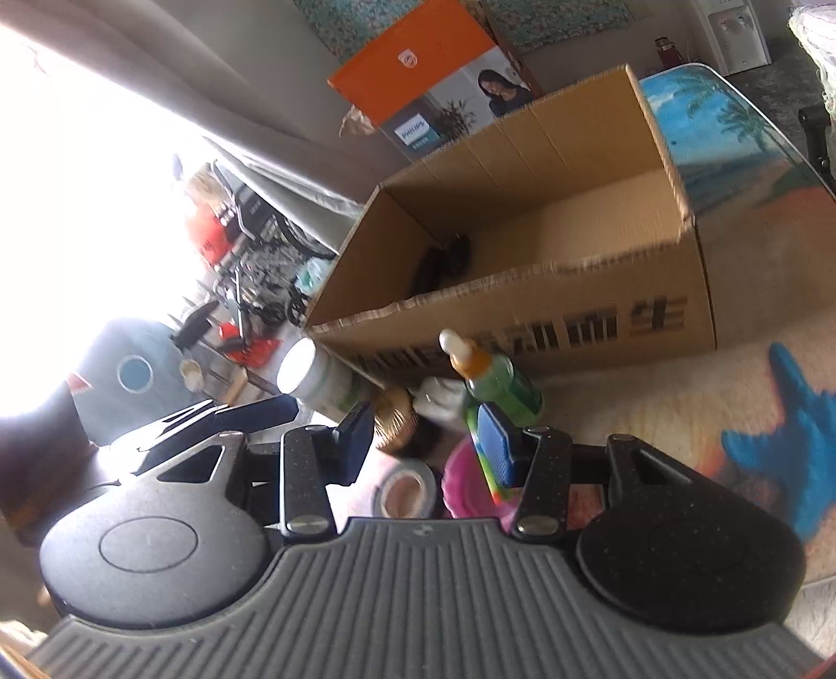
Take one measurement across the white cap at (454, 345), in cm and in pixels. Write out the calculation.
Real size ~ 2.3 cm
Edges: (440, 333), (469, 358)
Size in pixels = sqrt((469 - 440)**2 + (358 - 333)**2) = 38 px
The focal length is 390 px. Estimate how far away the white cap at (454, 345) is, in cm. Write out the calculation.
Distance = focal length * real size / size in pixels = 390 * 2.3 / 38 = 23.6 cm
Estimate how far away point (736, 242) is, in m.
0.22
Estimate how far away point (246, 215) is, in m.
1.74
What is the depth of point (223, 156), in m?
1.32
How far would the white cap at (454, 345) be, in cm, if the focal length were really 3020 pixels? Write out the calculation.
Distance = focal length * real size / size in pixels = 3020 * 2.3 / 38 = 182.8 cm
